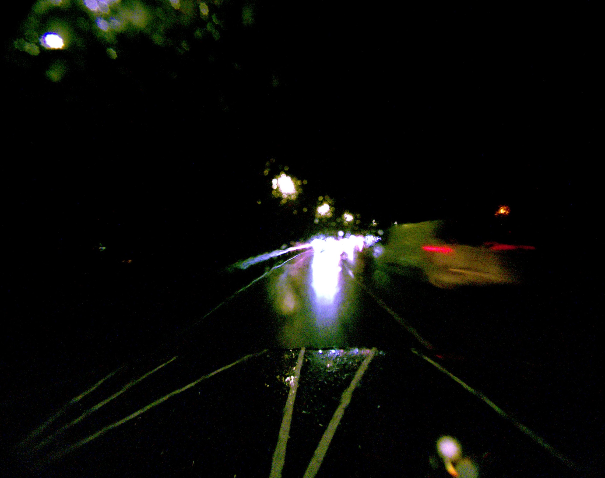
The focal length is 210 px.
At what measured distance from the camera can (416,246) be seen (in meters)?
5.60

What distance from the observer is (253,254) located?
82.4 ft

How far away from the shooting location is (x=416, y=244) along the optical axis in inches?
221

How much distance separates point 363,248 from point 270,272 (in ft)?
65.9

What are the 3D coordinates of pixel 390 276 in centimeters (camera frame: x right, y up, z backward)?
(303, -123, -745)

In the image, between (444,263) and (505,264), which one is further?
(444,263)

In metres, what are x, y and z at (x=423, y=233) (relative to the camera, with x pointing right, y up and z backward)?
(3.03, 0.19, -5.37)

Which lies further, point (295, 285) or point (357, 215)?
point (295, 285)

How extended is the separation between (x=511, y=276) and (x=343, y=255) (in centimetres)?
1613

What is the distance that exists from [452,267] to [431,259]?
744 millimetres

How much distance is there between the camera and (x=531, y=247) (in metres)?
3.75

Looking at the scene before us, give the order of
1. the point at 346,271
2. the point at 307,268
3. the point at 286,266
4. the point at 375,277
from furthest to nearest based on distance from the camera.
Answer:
the point at 286,266 > the point at 307,268 > the point at 346,271 > the point at 375,277

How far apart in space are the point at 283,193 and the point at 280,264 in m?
8.87

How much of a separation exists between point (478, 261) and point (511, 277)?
0.57 metres

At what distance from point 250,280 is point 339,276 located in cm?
381

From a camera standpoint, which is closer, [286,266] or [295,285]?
[295,285]

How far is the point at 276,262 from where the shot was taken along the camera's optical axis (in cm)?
1509

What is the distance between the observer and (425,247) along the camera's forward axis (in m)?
5.18

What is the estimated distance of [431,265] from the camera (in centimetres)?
487

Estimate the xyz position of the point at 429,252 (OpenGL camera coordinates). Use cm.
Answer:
(296, -25, -500)

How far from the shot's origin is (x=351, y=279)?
8551 mm

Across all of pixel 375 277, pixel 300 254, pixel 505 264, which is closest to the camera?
pixel 505 264

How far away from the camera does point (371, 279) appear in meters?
8.61
